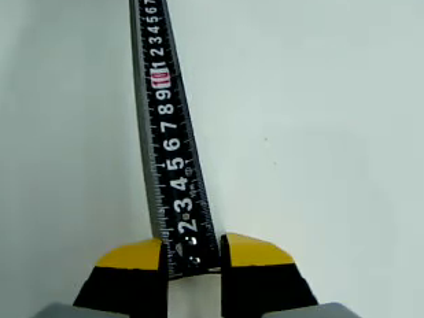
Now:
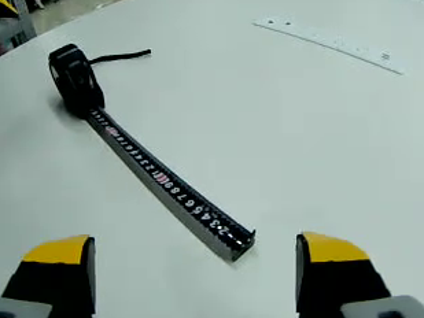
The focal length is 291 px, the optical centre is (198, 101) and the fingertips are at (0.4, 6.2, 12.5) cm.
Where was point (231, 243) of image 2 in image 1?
[182, 257]
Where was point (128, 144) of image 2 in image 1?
[153, 5]
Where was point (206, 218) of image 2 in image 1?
[177, 187]
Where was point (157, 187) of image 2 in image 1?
[143, 90]
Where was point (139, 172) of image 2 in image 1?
[137, 51]
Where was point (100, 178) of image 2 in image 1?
[91, 43]
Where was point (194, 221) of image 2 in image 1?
[154, 180]
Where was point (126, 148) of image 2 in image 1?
[146, 10]
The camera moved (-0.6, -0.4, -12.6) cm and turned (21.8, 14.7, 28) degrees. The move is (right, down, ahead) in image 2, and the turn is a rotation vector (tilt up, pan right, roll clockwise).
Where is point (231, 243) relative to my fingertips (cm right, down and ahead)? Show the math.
Same point in image 1: (182, 257)
Lens distortion: large, but it has little effect on this depth
With the camera's turn undone = (182, 257) rotated by (-21.8, -14.7, -28) degrees = (227, 452)
Parallax in y = 452 - 243 = 209 px
Pixels from centre = 452 - 101 = 351 px
Depth = (focal length * move down - pixels from centre * move ahead) / parallax = (291 * (-0.4) - 351 * (-12.6)) / 209 = (-116.4 - (-4422.6)) / 209 = 4306.2 / 209 = 20.6 cm
Right of the camera ~ 2.5 cm
Down from the camera ~ 11.1 cm
From the fingertips = (right, down, depth) - fingertips = (2.5, 11.1, 20.6) - (0.4, 6.2, 12.5) = (2.1, 4.9, 8.1) cm
Is that point where the fingertips would close? no
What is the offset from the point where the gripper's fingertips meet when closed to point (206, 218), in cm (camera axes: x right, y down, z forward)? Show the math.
Same point in image 1: (177, 187)
Lens distortion: small
With the camera's turn undone = (177, 187) rotated by (-21.8, -14.7, -28) degrees = (175, 353)
Parallax in y = 353 - 218 = 135 px
Pixels from centre = 353 - 101 = 252 px
Depth = (focal length * move down - pixels from centre * move ahead) / parallax = (291 * (-0.4) - 252 * (-12.6)) / 135 = (-116.4 - (-3175.2)) / 135 = 3058.8 / 135 = 22.7 cm
Right of the camera ~ 0.7 cm
Down from the camera ~ 9.7 cm
From the fingertips = (right, down, depth) - fingertips = (0.7, 9.7, 22.7) - (0.4, 6.2, 12.5) = (0.3, 3.5, 10.2) cm
Is that point where the fingertips would close? no
